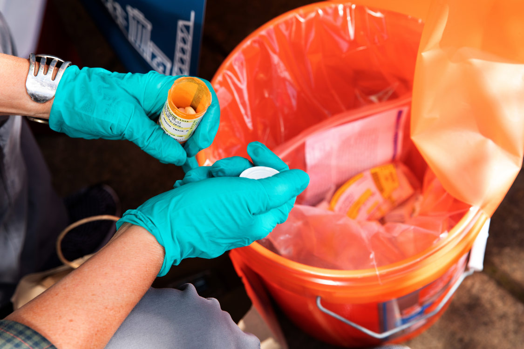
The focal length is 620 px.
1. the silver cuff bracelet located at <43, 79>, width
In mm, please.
Roughly 32 millimetres.
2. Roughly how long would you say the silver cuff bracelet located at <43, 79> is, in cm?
It's about 7.0 centimetres long.
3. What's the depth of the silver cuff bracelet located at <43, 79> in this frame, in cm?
The depth is 63.6 centimetres.
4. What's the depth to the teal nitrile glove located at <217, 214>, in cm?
Maybe 59.0 centimetres.
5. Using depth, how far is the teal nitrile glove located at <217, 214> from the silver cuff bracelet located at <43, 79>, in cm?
~23.1 centimetres
